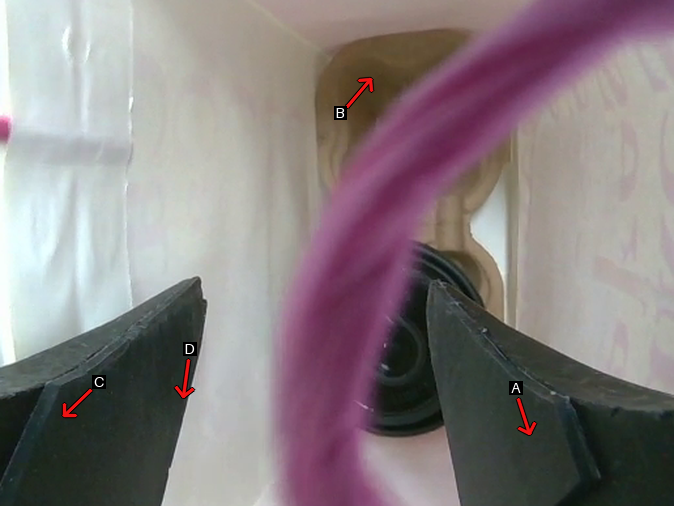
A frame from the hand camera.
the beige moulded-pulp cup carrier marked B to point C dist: 296 millimeters.
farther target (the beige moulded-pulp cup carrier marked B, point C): The beige moulded-pulp cup carrier marked B.
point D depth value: 130 millimeters.
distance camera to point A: 72 millimeters.
